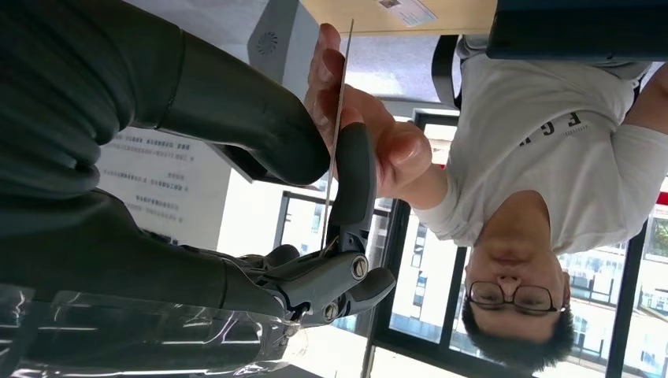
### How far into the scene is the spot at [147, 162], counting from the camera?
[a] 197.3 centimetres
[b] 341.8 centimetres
[b] 341.8 centimetres

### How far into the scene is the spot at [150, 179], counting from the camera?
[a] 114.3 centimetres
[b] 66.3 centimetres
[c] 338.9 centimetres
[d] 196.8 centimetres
[c] 338.9 centimetres

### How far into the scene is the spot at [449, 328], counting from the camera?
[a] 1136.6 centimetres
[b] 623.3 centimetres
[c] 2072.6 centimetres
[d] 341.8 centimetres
[d] 341.8 centimetres

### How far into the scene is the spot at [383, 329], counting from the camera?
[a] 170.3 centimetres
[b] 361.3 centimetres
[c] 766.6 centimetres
[b] 361.3 centimetres

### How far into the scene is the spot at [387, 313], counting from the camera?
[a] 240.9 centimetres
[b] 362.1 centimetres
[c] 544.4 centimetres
[b] 362.1 centimetres

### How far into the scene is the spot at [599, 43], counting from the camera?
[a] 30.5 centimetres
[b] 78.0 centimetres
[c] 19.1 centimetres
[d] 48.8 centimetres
[a] 30.5 centimetres

